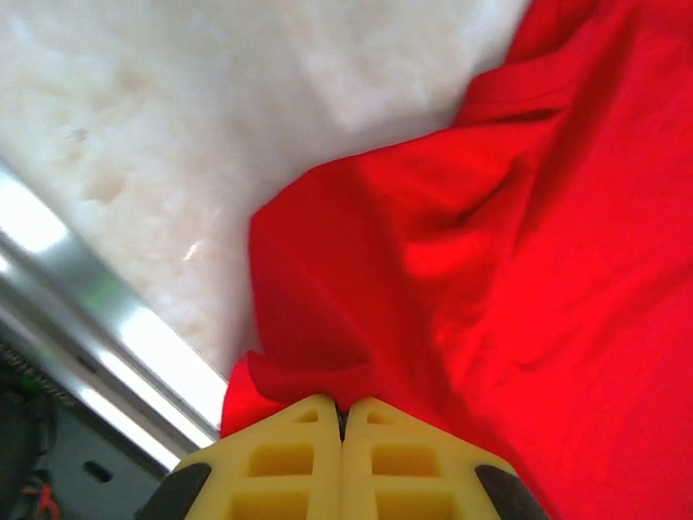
depth to pixel 166,417: 22.3 centimeters
depth to pixel 526,256: 26.8 centimeters
depth to pixel 588,61: 24.2 centimeters
depth to pixel 174,316: 21.1 centimeters
